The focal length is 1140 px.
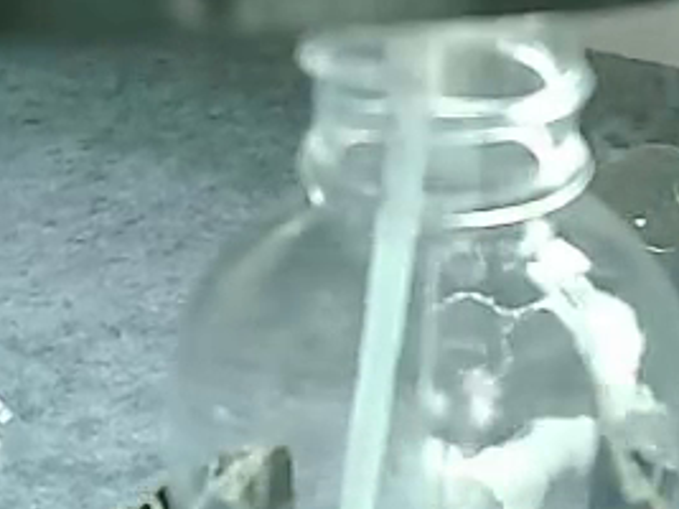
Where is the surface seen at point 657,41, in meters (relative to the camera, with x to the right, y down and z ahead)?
(0.134, -0.090, 0.472)

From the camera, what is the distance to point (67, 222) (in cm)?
39.9

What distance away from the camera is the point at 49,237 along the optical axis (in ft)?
1.284

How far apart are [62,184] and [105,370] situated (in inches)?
4.31

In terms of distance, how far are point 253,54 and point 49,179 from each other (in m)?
0.119

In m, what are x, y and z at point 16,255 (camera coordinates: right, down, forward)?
(-0.104, 0.000, 0.383)

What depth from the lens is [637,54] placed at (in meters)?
0.480

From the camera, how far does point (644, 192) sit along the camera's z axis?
393 millimetres

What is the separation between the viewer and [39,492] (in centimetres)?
29.5

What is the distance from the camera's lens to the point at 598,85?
1.515 ft

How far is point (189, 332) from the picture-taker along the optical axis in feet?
1.137

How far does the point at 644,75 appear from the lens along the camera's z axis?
1.530 feet

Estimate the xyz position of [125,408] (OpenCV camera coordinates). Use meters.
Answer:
(-0.058, 0.042, 0.319)

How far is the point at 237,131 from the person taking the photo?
0.448 m
